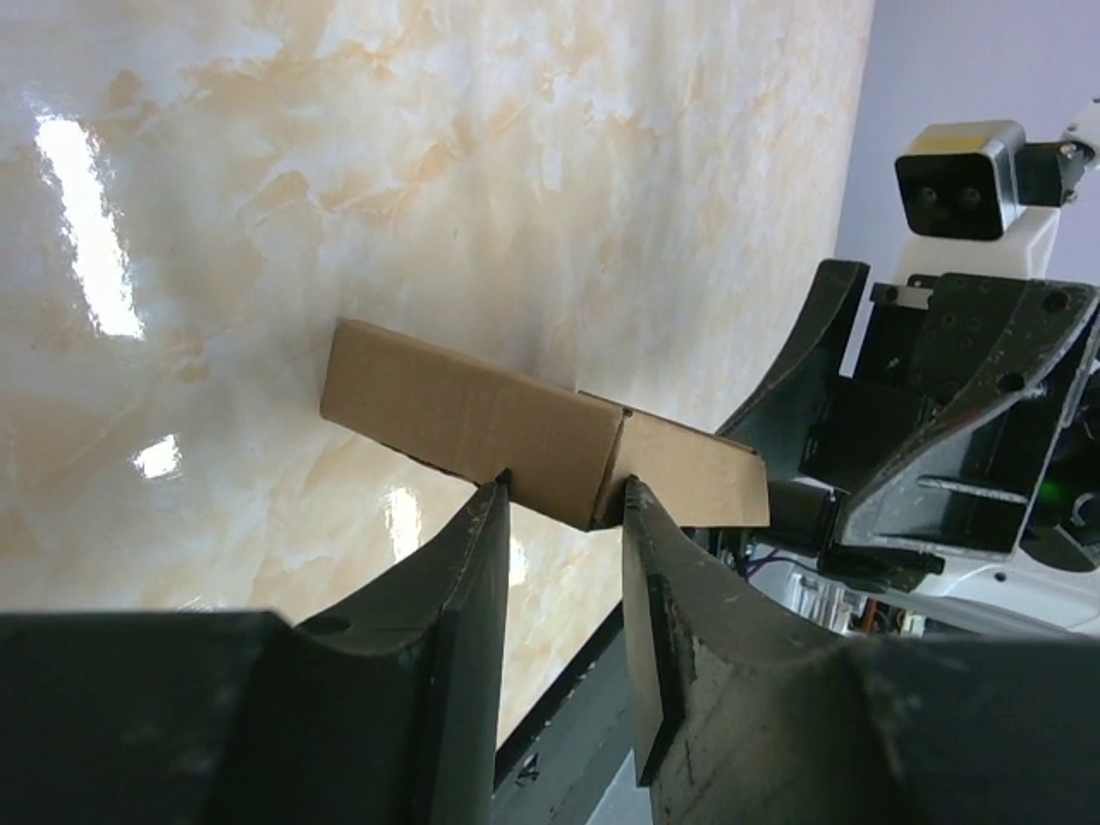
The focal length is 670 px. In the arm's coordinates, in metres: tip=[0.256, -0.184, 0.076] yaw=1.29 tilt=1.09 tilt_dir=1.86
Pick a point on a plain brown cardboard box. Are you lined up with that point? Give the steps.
Plain brown cardboard box: pixel (464, 416)
Spot straight below the gripper: (350, 437)
Offset right in the picture ≈ -0.006 m (measured parallel to the ground, though from here the point appears right of the landing spot)
Offset up in the picture ≈ 0.017 m
Picture right, in the arm's axes = (cos(yaw), sin(yaw)) = (cos(1.29), sin(1.29)) = (0.277, 0.961)
Picture up, in the arm's axes = (-sin(yaw), cos(yaw)) = (-0.961, 0.277)
Move = offset right × picture right + offset up × picture up = -0.006 × (0.277, 0.961) + 0.017 × (-0.961, 0.277) = (-0.018, -0.001) m
New position = tip + move = (0.256, -0.184) + (-0.018, -0.001) = (0.238, -0.185) m
Distance to move = √((-0.018)² + (-0.001)²) = 0.018 m
Lined up (within 0.02 m)? 0.018 < 0.02, so yes
